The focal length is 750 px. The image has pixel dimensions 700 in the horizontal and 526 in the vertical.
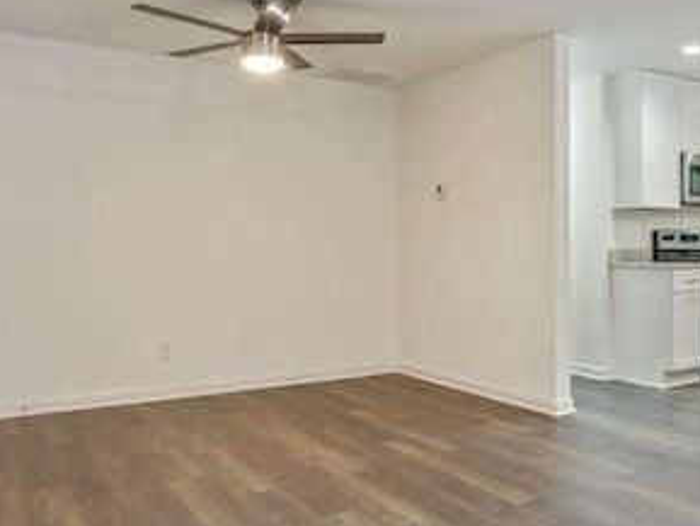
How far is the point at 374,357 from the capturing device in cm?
667

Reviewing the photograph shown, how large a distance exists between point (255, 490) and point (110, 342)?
8.12 ft

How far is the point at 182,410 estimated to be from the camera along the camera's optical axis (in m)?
5.49

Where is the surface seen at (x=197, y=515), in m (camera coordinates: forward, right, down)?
(3.41, -0.61, 1.06)

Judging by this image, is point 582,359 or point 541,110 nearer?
point 541,110

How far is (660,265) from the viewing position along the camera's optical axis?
548 centimetres

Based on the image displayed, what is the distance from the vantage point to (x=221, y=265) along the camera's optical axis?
20.0ft

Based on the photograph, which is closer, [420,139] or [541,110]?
[541,110]

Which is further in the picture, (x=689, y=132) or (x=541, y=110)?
(x=689, y=132)

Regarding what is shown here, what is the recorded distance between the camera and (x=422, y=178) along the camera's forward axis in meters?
6.35

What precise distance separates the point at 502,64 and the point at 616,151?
53.1 inches

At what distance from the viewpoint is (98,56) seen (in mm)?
5723

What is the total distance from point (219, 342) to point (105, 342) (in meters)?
0.77

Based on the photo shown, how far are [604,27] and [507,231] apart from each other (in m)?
1.54

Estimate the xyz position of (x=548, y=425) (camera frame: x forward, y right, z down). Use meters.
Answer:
(4.54, 1.23, 1.01)

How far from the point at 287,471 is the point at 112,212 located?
8.67 ft

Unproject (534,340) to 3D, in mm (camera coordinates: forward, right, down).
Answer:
(5032, 1263, 532)

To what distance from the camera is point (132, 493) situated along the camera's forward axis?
12.4 feet

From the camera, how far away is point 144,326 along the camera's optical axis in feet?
19.3

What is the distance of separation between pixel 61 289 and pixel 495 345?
2.98 meters

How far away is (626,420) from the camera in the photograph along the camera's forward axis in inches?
178
